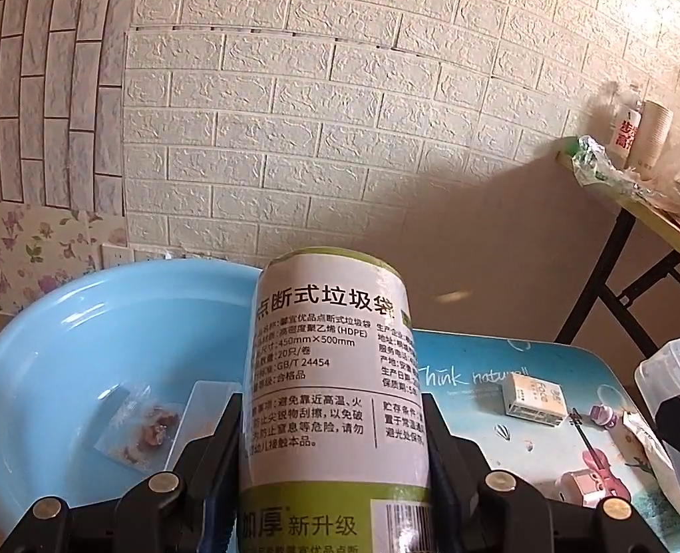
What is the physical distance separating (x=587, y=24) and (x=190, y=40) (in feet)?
2.568

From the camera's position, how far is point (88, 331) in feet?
0.851

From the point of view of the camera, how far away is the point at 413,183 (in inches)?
31.49

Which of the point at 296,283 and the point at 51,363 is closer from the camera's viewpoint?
the point at 296,283

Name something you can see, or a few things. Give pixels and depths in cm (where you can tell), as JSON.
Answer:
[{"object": "light blue basin", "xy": [20, 353], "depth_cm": 20.2}, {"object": "pictured table", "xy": [500, 373], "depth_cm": 41.2}, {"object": "pink violin toy", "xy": [603, 466]}, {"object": "small white box", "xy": [533, 396], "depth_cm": 35.2}, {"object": "clear box", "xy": [200, 413]}]

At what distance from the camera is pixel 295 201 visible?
0.811 meters

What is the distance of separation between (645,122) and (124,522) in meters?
1.019

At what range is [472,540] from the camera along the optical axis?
62mm

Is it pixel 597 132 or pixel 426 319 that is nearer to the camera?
pixel 597 132

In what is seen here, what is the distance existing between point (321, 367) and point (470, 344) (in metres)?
0.398

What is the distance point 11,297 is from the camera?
0.889 meters

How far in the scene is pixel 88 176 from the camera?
74.5 centimetres

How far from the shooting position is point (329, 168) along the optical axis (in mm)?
779

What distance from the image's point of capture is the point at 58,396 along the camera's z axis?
0.228m

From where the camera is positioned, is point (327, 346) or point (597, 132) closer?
point (327, 346)

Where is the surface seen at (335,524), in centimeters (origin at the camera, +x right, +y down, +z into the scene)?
(-0.1, 4.4, 6.3)

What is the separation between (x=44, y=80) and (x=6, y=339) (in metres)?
0.744

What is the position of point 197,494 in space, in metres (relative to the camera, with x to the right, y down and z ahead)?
(-0.028, 0.042, 0.069)
